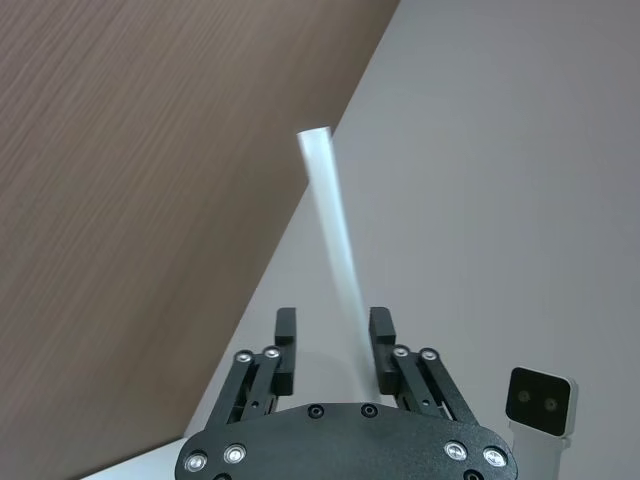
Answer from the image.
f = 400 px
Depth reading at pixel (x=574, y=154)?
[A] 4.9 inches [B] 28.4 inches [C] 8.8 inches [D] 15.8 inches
B

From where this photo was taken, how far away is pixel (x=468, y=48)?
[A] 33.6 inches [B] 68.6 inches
A

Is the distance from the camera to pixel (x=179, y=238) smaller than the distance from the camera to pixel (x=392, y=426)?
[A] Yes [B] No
B

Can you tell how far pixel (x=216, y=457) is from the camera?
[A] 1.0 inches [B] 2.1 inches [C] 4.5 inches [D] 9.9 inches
C

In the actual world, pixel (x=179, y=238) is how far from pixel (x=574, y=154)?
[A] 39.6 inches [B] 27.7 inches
B

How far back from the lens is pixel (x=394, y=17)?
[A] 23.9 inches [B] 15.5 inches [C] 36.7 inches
C

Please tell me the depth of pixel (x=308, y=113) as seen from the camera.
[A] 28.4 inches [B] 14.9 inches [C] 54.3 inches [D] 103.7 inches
A

